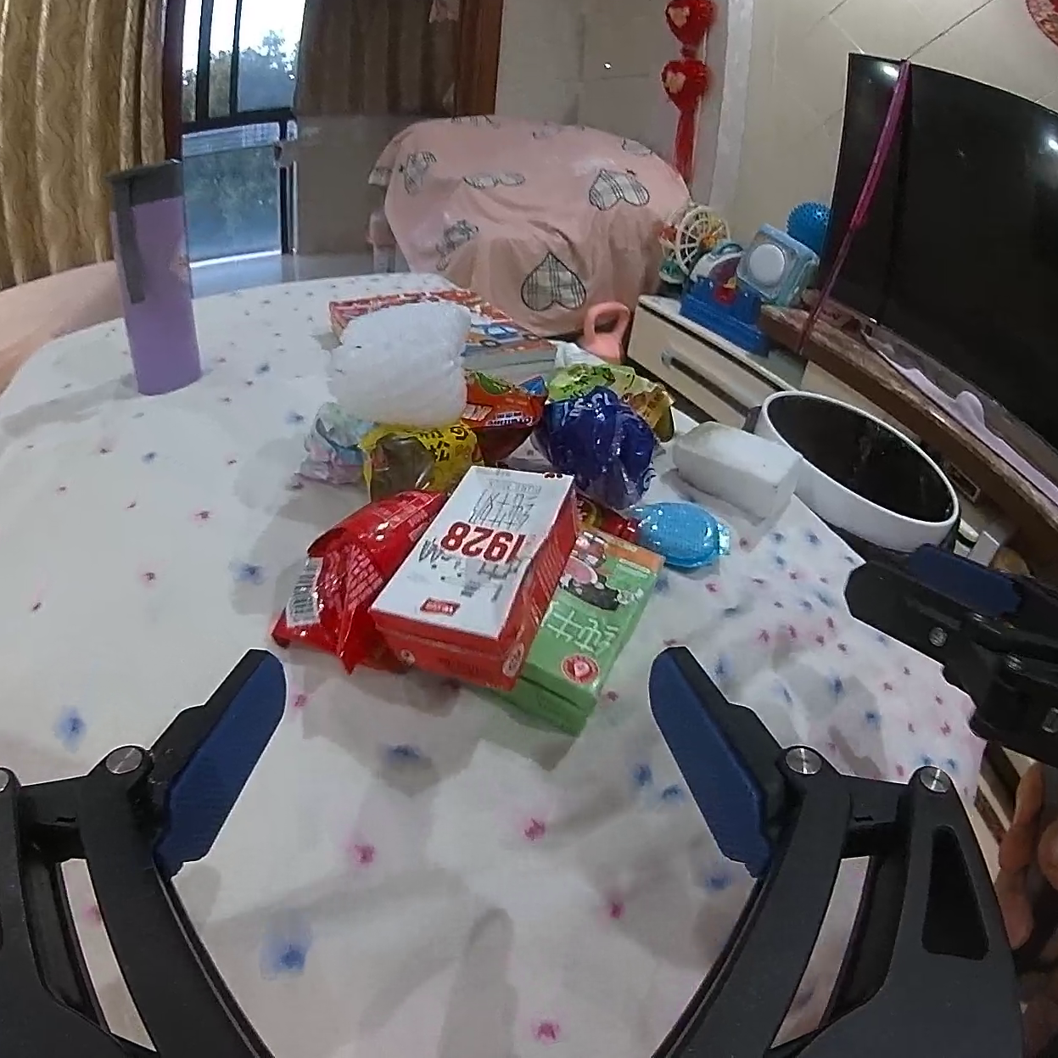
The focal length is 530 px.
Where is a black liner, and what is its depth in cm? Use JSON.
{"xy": [860, 472], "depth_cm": 40.9}
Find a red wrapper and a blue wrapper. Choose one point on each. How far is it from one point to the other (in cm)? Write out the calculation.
Red wrapper: pixel (353, 583), depth ≈ 18.6 cm
Blue wrapper: pixel (601, 448), depth ≈ 24.3 cm
Difference in the image plane ≈ 12.0 cm
Depth difference = 24.3 - 18.6 = 5.7 cm
Distance = sqrt(difference in the image plane^2 + depth difference^2) = sqrt(12.0^2 + 5.7^2) = 13.3 cm
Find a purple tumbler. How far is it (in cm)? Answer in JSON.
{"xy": [153, 278], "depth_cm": 32.4}
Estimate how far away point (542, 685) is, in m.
0.182
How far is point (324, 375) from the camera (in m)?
0.415
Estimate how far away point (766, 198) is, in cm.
121.7
